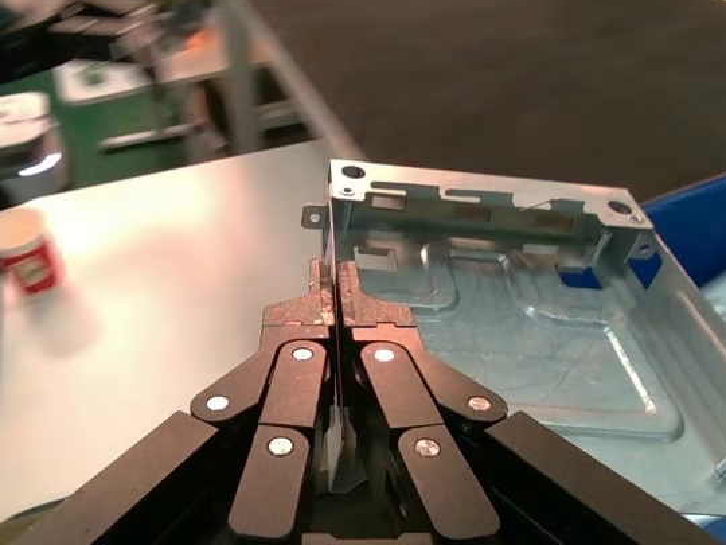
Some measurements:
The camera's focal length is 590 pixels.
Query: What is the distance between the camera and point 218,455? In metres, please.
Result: 0.092 metres
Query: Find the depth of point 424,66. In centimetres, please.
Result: 69.5 centimetres
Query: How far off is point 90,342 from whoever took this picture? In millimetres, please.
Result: 684 millimetres
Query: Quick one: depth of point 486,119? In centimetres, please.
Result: 61.5 centimetres
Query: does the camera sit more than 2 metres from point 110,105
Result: Yes
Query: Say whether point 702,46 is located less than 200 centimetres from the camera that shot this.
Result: Yes
